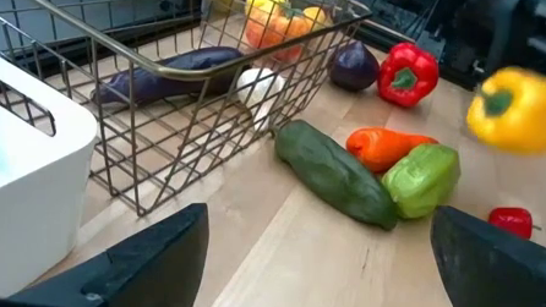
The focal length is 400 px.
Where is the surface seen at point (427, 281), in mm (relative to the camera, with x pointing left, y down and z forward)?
(-113, 94, 285)

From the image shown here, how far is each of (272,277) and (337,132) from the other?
0.689ft

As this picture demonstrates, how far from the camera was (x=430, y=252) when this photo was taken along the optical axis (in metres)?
0.311

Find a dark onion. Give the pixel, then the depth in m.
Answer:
[354, 66], 0.495 m

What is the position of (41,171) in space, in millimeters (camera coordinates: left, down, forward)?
(94, 7, 163)

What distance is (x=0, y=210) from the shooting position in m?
0.157

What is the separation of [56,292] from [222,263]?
19.8 cm

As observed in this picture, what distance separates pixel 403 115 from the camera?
50.9 cm

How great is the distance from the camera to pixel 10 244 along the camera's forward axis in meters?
0.175

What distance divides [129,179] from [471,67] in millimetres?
628

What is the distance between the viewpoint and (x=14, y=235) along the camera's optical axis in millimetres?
174

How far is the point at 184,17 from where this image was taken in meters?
0.528

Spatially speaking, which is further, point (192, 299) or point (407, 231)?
point (407, 231)

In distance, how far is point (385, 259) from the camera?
0.960ft

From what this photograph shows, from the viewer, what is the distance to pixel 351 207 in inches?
12.53

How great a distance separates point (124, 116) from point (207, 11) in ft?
0.798

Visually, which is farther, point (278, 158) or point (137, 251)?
point (278, 158)

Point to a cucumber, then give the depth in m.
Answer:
[337,173], 0.326 m

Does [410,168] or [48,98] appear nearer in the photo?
[48,98]

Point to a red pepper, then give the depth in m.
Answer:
[410, 72], 0.498 m
